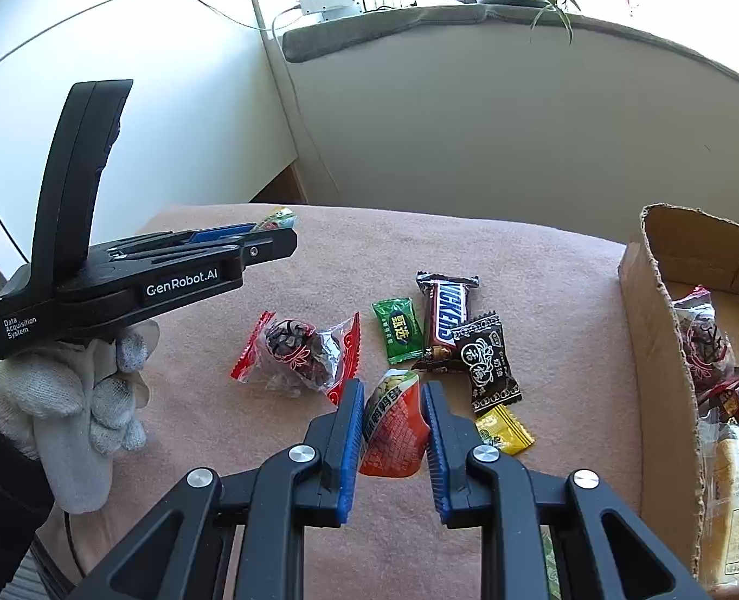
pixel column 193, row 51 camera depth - 16 inches
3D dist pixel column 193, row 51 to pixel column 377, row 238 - 21 inches
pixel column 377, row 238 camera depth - 11 inches
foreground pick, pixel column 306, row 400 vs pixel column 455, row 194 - Pixel column 306, row 400
